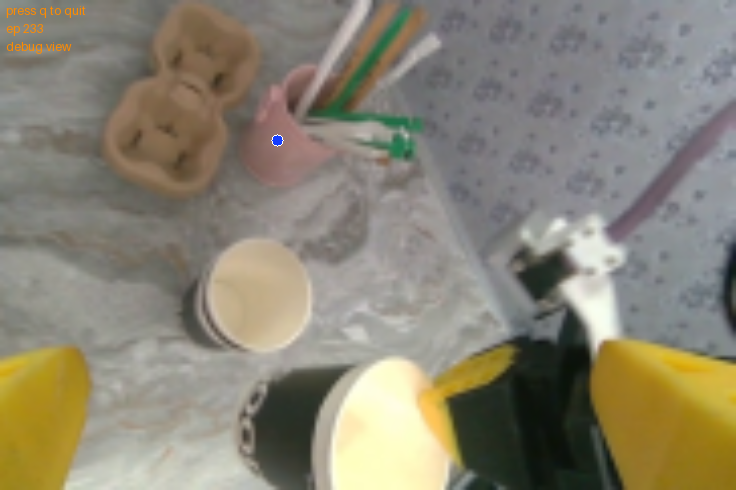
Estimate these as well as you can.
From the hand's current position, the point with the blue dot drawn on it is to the left.
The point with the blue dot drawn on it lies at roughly 52 cm from the camera.
